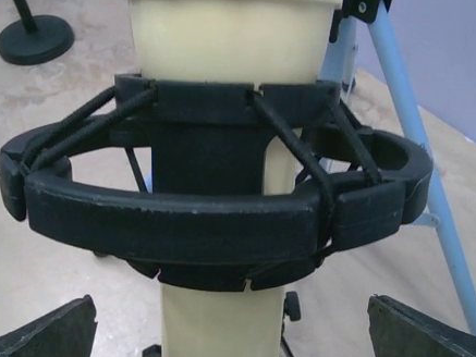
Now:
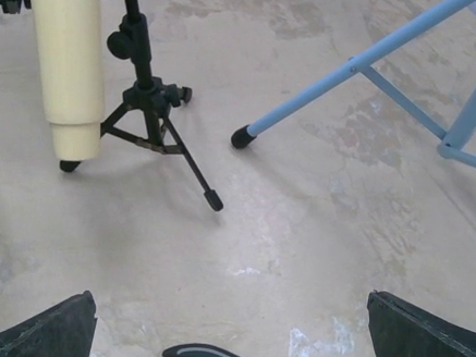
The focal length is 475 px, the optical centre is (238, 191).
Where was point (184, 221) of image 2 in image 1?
hidden
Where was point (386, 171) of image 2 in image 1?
hidden
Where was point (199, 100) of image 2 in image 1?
hidden
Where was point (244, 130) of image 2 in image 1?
hidden
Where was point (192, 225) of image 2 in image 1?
hidden
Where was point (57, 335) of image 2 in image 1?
on the gripper
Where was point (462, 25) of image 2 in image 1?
hidden
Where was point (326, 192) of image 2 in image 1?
hidden
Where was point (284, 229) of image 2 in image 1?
[141, 312]
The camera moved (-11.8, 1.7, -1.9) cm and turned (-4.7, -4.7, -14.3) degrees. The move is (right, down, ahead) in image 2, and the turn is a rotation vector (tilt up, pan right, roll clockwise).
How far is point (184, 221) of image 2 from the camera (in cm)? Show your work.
Same point in image 1: hidden, so can't triangulate
Estimated depth ≈ 46.1 cm
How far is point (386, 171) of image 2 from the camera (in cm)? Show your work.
Same point in image 1: hidden, so can't triangulate
Estimated depth ≈ 50.8 cm
